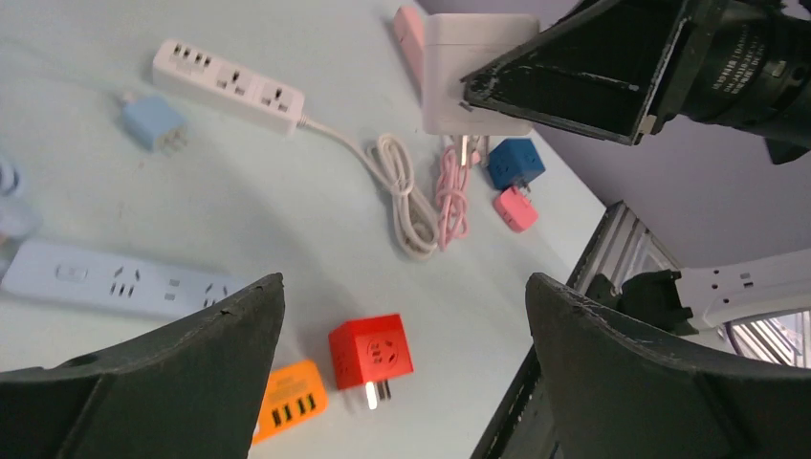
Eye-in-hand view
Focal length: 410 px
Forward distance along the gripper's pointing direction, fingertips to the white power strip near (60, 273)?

approx. 0.099 m

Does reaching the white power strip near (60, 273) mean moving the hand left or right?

left

